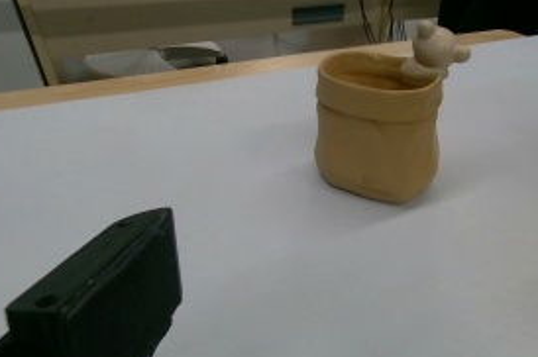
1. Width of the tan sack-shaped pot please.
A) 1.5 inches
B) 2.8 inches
B)
